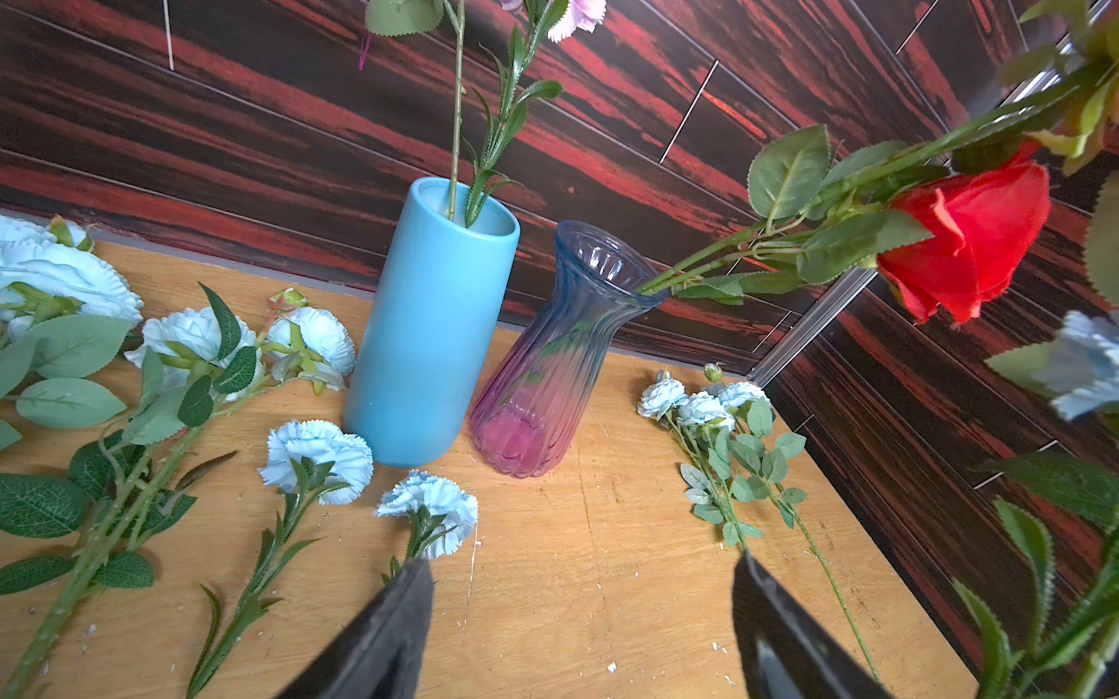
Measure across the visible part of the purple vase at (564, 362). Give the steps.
Physical span ≈ 22.6 cm
Opposite edges: (512, 475), (621, 241)
Span in pixels = √((621 − 512)² + (475 − 241)²) = 258 px
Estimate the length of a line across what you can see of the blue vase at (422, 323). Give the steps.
Physical span ≈ 8.2 cm
Opposite edges: (372, 310), (489, 342)
Span in pixels = √((489 − 372)² + (342 − 310)²) = 121 px
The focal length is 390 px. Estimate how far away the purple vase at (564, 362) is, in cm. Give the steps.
Distance = focal length × physical span / span in pixels = 390 × 22.6 / 258 = 34.2 cm
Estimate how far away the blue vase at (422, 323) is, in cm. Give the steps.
Distance = focal length × physical span / span in pixels = 390 × 8.2 / 121 = 26.4 cm
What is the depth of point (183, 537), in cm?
24.1
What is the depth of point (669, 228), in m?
0.547
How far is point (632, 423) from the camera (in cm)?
53.4
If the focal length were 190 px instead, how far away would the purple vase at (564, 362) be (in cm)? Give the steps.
Distance = focal length × physical span / span in pixels = 190 × 22.6 / 258 = 16.6 cm
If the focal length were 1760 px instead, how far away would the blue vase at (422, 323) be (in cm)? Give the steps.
Distance = focal length × physical span / span in pixels = 1760 × 8.2 / 121 = 119.3 cm
